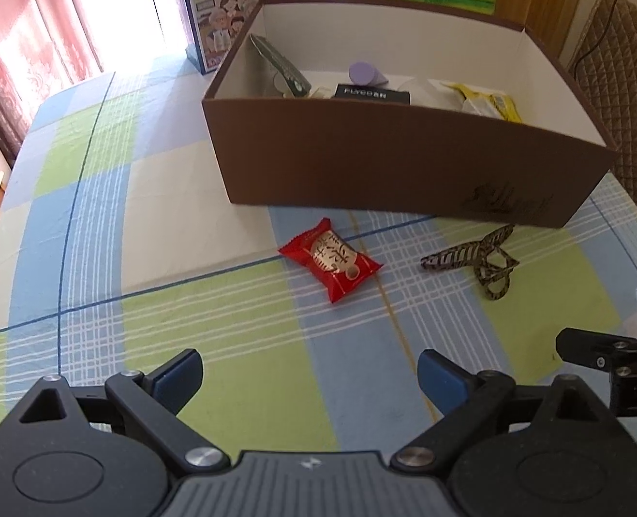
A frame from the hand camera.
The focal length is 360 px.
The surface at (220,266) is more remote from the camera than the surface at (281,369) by 44 mm.
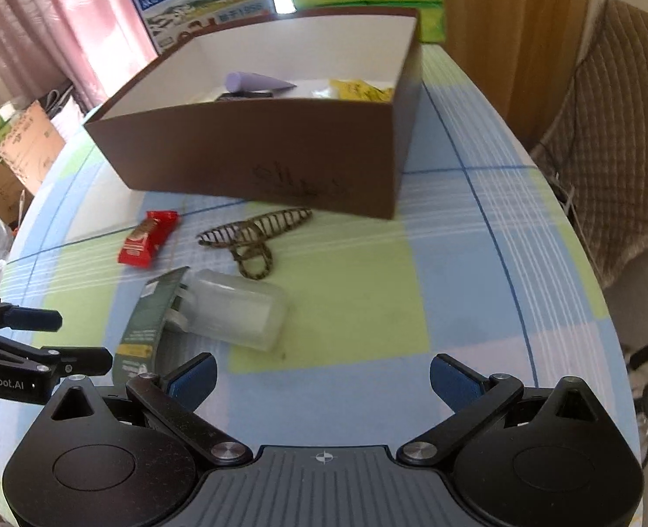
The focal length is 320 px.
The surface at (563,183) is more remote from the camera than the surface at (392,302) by 427 mm.
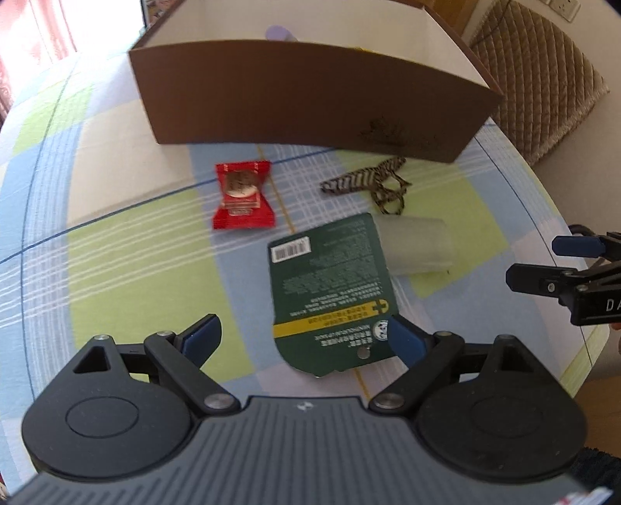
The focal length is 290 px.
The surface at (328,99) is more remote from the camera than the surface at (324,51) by 47 mm.
